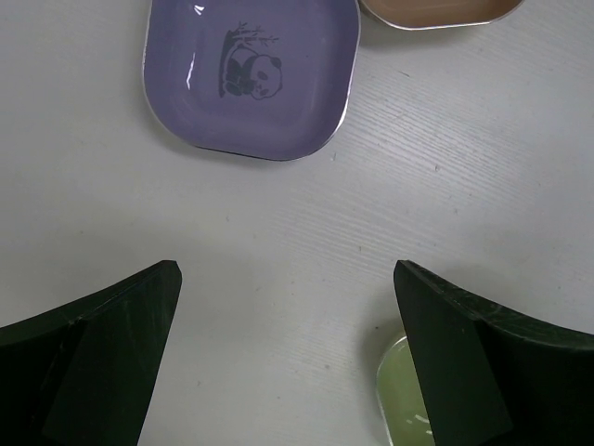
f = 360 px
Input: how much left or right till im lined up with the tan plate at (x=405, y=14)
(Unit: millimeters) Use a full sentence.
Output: Measured sideways from the fingers, the position of the tan plate at (x=405, y=14) is 89 mm right.
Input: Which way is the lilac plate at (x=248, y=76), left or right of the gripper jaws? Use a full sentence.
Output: In this image, the lilac plate at (x=248, y=76) sits on the gripper's left.
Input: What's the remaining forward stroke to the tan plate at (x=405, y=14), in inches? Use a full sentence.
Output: Looking down the gripper's axis, the fingertips are behind the tan plate at (x=405, y=14) by 8.8 in.
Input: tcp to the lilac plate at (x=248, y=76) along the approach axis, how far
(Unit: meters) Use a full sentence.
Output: Along the gripper's pointing direction, the lilac plate at (x=248, y=76) lies ahead of the fingertips by 0.186 m.
